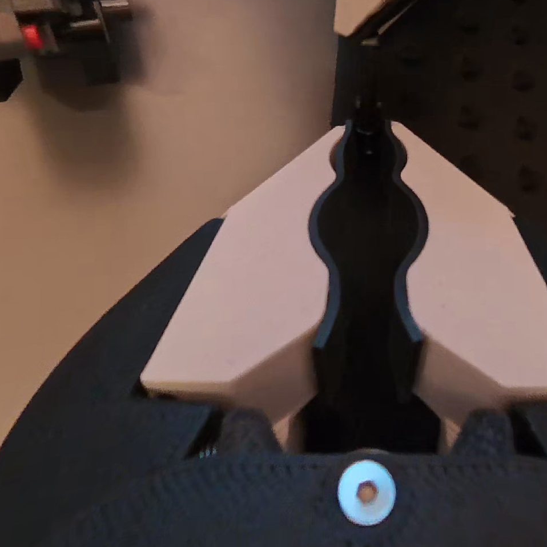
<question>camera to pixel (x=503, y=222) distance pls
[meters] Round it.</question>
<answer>0.08 meters</answer>
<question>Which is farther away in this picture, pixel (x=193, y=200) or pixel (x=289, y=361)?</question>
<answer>pixel (x=193, y=200)</answer>
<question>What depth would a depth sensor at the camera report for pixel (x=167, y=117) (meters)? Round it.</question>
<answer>0.16 meters</answer>
